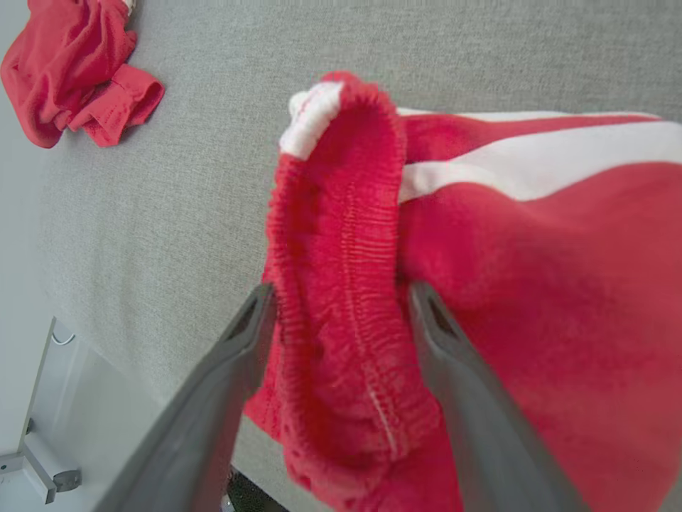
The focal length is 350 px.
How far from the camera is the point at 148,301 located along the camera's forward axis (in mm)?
246

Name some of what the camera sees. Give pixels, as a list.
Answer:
- thick elastic waistband (341, 235)

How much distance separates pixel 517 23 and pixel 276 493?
25.5cm

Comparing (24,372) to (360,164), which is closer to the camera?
(360,164)

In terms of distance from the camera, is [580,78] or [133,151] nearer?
[580,78]

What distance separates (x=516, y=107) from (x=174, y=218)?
0.203 m

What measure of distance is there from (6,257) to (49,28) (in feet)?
2.430

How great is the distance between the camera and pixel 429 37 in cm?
14.9

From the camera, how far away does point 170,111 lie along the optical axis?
0.245 metres

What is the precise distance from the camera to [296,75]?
185 mm

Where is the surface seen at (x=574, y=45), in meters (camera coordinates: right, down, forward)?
(0.084, -0.076, 0.119)

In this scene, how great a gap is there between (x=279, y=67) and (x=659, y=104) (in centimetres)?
17.2

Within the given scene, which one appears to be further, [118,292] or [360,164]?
[118,292]

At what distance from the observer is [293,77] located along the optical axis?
186mm

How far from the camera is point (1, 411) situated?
85.4 cm

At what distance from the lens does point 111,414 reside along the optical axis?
835mm

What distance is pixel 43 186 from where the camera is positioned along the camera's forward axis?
0.389m

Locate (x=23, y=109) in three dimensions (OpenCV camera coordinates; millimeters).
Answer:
(-261, -120, 284)
